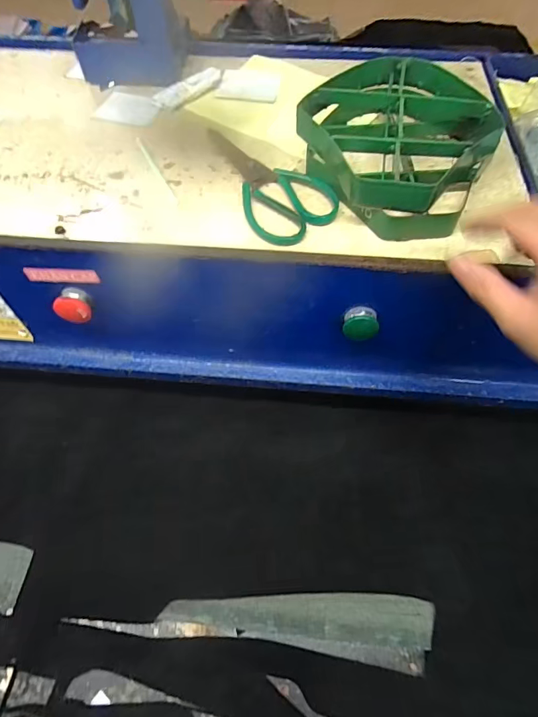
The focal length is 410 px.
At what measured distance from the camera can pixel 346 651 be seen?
51.0cm

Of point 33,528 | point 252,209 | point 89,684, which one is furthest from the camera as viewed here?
point 33,528

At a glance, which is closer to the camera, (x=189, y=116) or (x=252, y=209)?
(x=252, y=209)

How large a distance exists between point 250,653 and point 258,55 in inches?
32.89

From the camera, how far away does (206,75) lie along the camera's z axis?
0.599 m

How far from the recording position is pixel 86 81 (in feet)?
1.988

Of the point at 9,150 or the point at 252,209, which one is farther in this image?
the point at 9,150

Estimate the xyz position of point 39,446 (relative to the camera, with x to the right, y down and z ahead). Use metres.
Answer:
(-0.341, 0.130, 0.615)

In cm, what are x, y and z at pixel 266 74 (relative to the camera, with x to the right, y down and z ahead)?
(-0.4, -41.2, 60.1)

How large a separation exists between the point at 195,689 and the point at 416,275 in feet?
1.771

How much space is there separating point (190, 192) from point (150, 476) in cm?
39.6

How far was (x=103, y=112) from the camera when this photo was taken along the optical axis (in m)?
0.570

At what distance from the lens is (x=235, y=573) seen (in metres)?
0.546

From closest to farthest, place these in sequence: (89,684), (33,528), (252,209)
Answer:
(252,209)
(89,684)
(33,528)

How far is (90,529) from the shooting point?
0.571 meters

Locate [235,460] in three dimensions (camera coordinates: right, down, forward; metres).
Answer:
(-0.050, 0.152, 0.617)

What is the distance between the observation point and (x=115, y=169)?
19.83 inches

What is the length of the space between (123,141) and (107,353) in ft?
0.910

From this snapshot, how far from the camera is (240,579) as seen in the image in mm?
542

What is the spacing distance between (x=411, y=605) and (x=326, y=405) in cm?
27.5

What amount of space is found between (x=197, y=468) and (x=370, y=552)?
10.44 inches

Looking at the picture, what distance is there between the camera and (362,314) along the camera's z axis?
45.2 centimetres

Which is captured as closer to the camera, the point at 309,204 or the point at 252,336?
the point at 309,204
